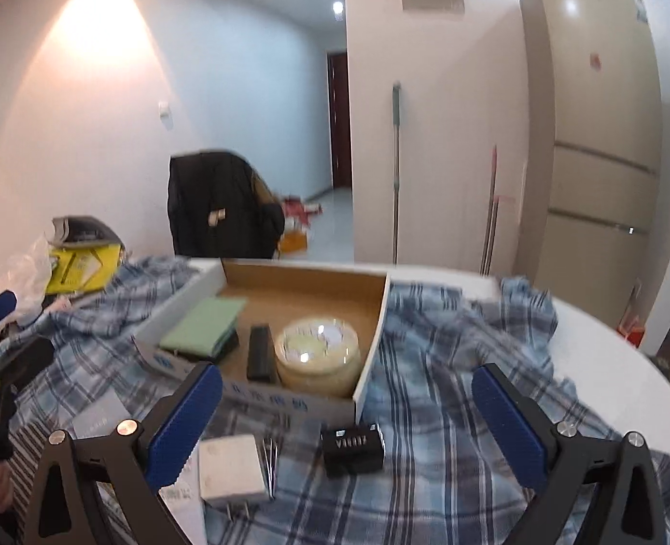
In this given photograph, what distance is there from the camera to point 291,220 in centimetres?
249.3

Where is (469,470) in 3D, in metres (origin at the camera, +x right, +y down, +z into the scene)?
(0.095, 0.140, 0.160)

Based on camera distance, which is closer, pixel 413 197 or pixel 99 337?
pixel 99 337

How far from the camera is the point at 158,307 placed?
1.250 feet

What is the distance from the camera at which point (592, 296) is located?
0.887 meters

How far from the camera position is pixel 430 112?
1.292 metres

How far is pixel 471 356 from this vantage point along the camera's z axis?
246 mm

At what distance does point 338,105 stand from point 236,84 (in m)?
2.087

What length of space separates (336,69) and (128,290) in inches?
174.39

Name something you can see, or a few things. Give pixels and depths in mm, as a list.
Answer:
- small black box (352, 446): 171 mm
- white charger (233, 470): 159 mm
- shallow cardboard box (298, 405): 210 mm

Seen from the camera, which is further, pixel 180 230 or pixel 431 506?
pixel 180 230

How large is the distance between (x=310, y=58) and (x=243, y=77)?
59.08 inches

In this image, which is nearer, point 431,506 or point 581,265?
point 431,506

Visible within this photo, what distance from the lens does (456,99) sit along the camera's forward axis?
1.208 metres

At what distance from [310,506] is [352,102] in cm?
166.8

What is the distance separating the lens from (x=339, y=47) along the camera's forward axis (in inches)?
135.39

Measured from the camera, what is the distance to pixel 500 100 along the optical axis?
1.118m

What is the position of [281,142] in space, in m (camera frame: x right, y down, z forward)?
(-0.606, -1.460, 3.076)
